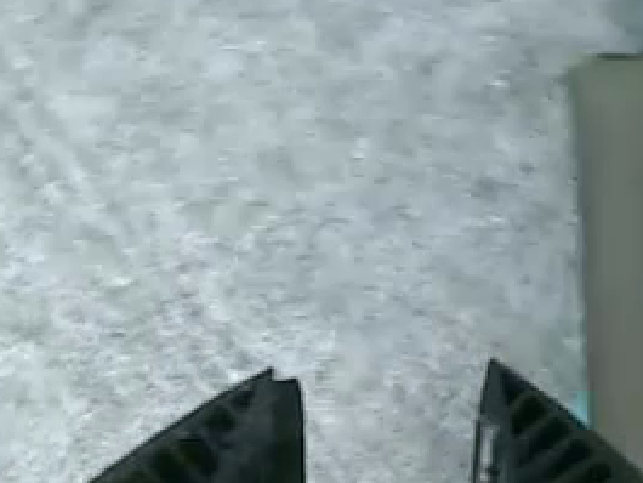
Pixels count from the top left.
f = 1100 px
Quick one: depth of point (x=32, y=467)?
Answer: I'd estimate 0.266 metres.
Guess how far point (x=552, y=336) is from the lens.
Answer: Depth: 0.235 metres.
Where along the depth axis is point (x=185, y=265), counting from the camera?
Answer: 0.242 metres or so.
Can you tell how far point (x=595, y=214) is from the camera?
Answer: It's about 0.211 metres away.
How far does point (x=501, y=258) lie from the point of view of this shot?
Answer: Looks like 0.231 metres.
